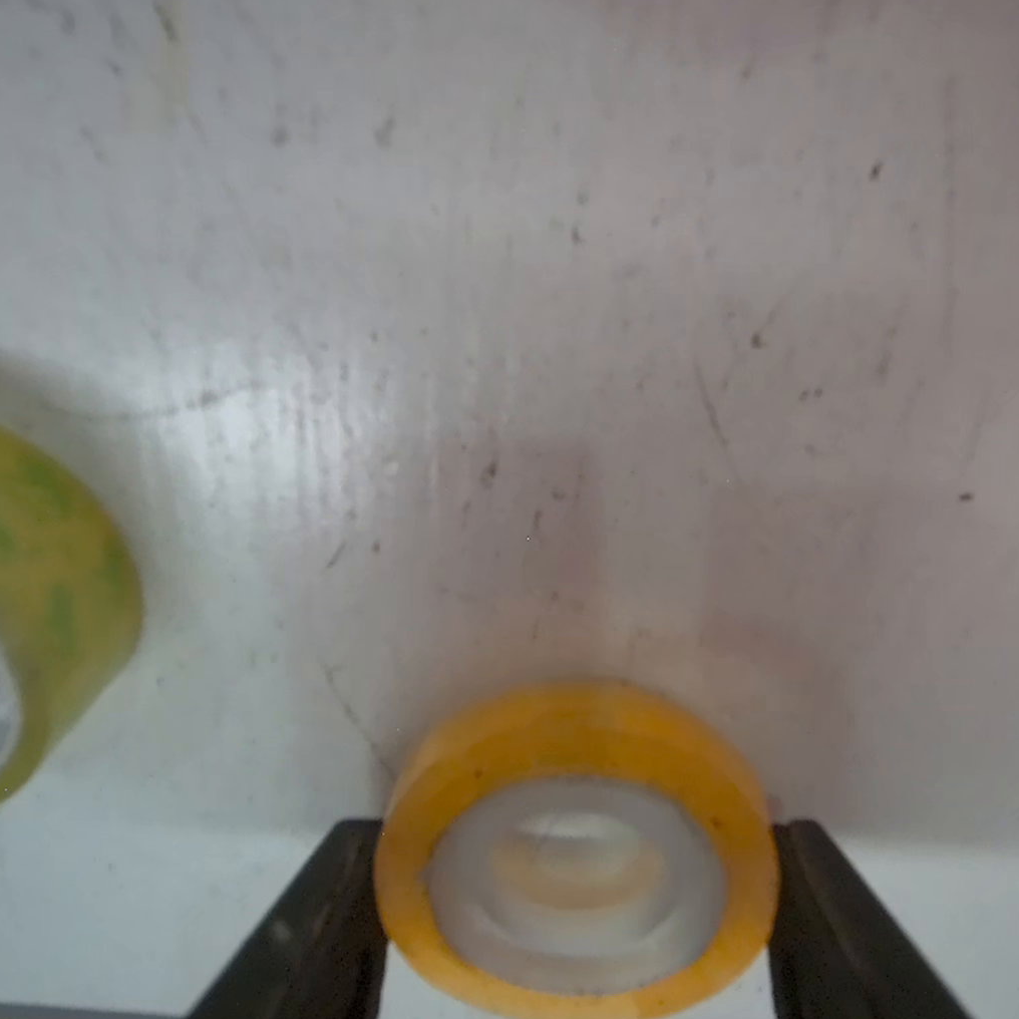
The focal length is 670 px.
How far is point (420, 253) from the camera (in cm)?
7.4
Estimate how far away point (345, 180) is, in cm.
7.1
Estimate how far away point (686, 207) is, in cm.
7.3
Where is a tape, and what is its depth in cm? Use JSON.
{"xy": [578, 847], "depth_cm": 9.9}
